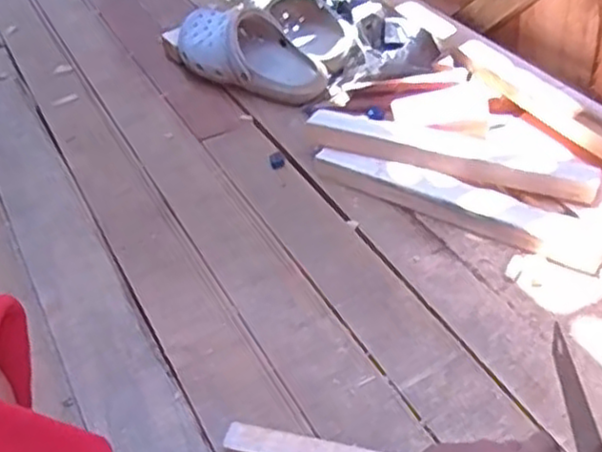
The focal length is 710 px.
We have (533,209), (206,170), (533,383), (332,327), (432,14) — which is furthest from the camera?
(432,14)

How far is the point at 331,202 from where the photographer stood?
894 millimetres

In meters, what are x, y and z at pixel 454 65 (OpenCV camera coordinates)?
(0.223, -0.233, 1.022)

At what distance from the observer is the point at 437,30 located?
107.7 centimetres

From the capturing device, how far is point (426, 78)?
3.285 feet

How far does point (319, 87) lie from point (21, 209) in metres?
0.45

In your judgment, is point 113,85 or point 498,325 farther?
point 113,85

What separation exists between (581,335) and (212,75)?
670 millimetres

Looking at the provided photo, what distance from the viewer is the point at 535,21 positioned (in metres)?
1.01

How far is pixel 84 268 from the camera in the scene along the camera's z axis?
0.84m

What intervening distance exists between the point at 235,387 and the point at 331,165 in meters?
0.34

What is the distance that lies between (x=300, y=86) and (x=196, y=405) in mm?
533

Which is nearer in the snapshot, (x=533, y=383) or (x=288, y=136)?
(x=533, y=383)

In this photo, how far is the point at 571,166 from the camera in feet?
2.87

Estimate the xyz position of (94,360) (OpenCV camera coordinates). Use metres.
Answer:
(-0.210, 0.138, 0.743)

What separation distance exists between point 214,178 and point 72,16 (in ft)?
2.01

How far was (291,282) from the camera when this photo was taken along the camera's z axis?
801 millimetres

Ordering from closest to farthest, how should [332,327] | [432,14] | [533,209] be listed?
1. [332,327]
2. [533,209]
3. [432,14]

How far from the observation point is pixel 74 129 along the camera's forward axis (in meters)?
1.10

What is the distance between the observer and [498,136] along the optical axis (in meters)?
0.95

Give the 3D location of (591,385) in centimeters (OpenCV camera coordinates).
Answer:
(27.3, 15.0, 66.1)

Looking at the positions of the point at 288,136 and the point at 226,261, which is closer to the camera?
the point at 226,261

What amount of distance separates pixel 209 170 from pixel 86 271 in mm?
228
